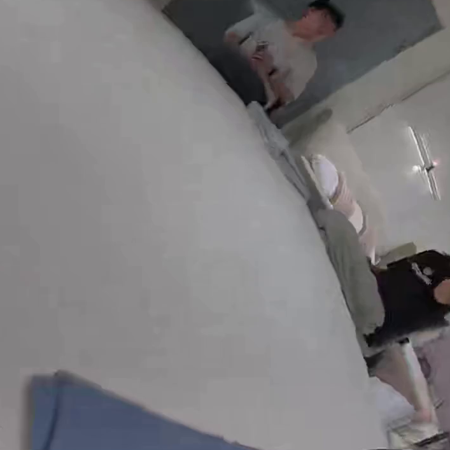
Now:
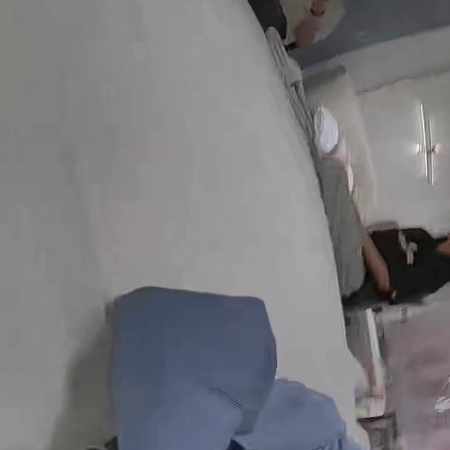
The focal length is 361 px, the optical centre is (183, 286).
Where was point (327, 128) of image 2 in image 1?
[326, 173]
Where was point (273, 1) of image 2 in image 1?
[249, 68]
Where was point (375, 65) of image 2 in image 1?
[358, 99]
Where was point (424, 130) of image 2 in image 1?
[418, 150]
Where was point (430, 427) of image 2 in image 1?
out of view
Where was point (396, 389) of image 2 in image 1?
[448, 407]
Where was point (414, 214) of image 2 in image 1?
[428, 235]
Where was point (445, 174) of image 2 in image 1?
[448, 186]
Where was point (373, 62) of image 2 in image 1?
[355, 97]
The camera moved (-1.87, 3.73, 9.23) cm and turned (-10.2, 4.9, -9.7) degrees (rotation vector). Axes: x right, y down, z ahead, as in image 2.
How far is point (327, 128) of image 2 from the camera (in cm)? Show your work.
Match in image 1: (326, 173)
Lens distortion: too large to triangulate
Depth by eye ≈ 261.7 cm
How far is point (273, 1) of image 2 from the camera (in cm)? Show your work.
Match in image 1: (249, 68)
Lens distortion: too large to triangulate
Depth by eye ≈ 119.2 cm
